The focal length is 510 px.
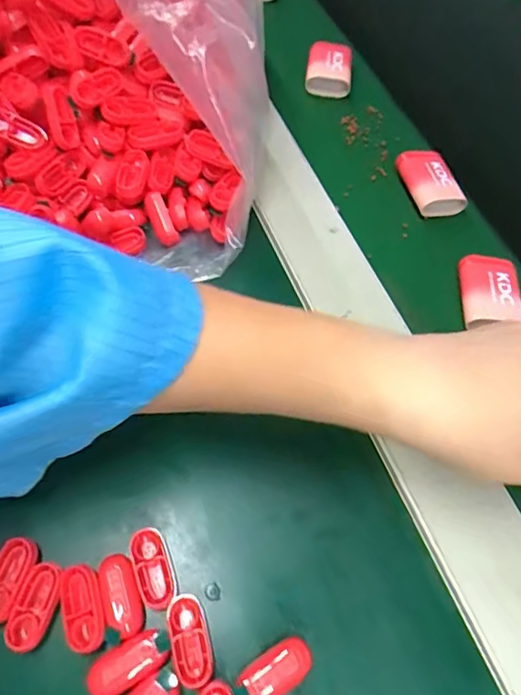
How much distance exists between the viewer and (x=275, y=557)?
0.242m

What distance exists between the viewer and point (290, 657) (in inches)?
8.40

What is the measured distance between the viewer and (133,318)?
6.74 inches

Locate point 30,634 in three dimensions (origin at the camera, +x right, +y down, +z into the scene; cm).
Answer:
(-9.7, 12.1, 21.7)

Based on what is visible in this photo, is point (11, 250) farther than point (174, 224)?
No

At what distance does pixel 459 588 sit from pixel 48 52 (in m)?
0.370

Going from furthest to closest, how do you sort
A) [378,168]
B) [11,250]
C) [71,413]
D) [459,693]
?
[378,168] > [459,693] > [71,413] > [11,250]

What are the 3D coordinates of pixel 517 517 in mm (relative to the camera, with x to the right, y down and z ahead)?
(124, 81, 246)

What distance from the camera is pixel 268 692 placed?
0.205 metres

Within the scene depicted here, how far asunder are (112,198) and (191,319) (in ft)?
0.530

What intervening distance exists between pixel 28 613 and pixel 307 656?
120 millimetres

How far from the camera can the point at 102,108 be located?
30.2cm

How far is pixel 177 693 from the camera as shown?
0.208 m

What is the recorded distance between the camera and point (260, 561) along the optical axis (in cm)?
24.1

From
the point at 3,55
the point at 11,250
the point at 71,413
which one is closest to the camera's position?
the point at 11,250

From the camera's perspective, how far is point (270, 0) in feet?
1.543

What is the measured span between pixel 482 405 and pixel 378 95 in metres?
0.321

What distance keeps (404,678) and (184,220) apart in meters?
0.266

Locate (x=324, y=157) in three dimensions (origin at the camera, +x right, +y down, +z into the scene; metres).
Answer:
(0.045, -0.136, 0.367)

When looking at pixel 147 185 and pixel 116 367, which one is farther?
pixel 147 185

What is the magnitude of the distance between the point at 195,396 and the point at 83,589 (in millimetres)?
102

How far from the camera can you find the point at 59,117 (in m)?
0.294

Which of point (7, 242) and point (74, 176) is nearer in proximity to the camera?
point (7, 242)
